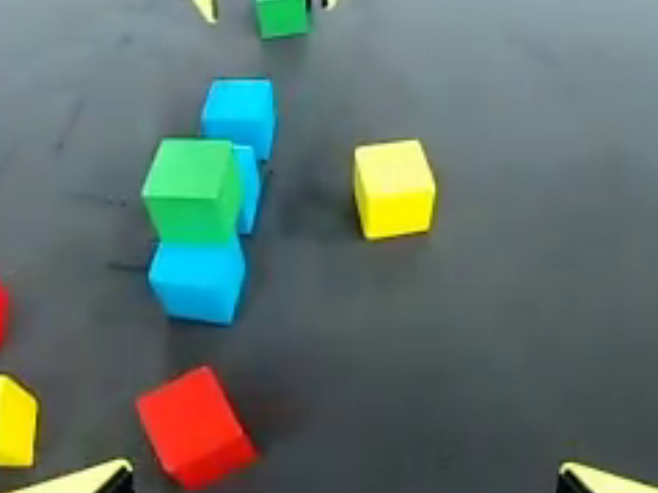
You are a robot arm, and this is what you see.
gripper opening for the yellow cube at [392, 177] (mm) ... 33
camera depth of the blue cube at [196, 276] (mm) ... 219
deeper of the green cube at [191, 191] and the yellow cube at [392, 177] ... yellow cube
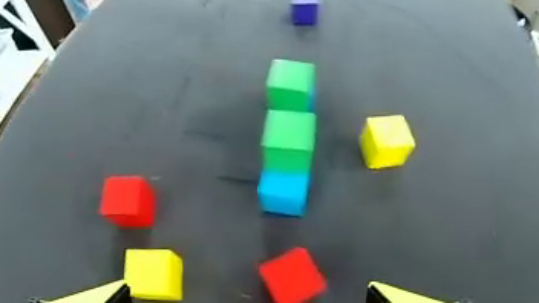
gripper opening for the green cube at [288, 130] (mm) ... 33
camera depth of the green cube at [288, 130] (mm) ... 204
